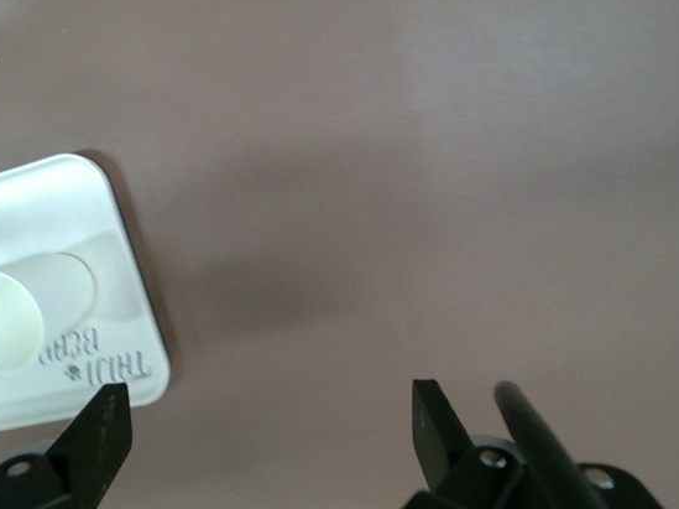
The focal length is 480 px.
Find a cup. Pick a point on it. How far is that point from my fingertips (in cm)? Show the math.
Where the fingertips would meet: pixel (270, 388), depth ~ 16.4 cm
Cup: pixel (17, 305), depth ~ 33.7 cm
Ahead = object depth - fingertip depth = 33.7 - 16.4 = 17.3 cm
Right of the fingertips ~ -19.1 cm
Down from the fingertips ~ 0.5 cm
Total distance = sqrt(ahead**2 + right**2 + down**2) = sqrt(17.3**2 + (-19.1)**2 + 0.5**2) = 25.8 cm
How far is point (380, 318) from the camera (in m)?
0.38
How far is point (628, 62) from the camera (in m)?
0.32
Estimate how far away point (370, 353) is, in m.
0.38
